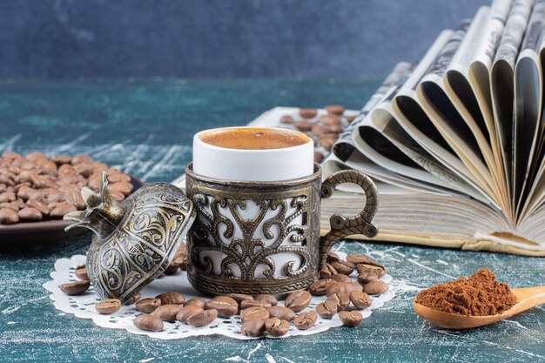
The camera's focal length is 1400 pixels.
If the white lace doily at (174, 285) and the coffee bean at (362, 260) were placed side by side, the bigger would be the white lace doily.
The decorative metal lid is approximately 53 mm in width.
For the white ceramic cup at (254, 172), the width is 49 mm.
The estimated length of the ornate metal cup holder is 82 mm.
